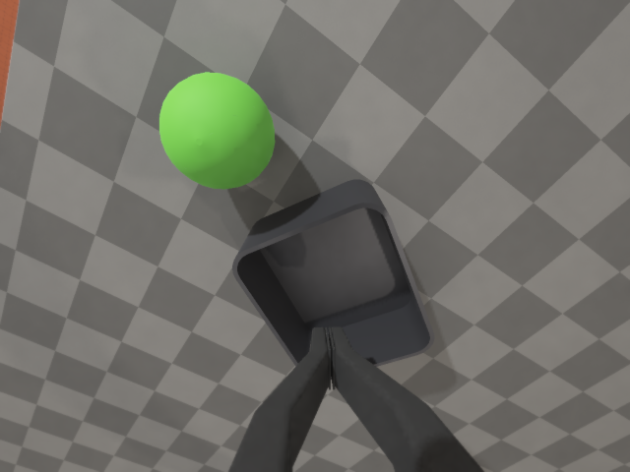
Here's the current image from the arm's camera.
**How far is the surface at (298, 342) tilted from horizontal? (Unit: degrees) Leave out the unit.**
90

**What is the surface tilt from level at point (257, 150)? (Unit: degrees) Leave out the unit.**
56

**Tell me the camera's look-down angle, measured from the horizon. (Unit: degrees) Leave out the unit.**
64

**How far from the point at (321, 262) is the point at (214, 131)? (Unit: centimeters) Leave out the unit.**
10.8

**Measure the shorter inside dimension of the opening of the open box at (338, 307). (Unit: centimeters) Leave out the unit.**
8.1

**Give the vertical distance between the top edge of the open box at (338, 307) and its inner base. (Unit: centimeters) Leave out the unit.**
4.0

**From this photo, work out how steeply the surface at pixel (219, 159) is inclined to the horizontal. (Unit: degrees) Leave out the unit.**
23

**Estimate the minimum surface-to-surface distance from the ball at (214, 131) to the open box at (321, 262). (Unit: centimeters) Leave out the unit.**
2.7

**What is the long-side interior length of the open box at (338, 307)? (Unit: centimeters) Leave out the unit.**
10.0

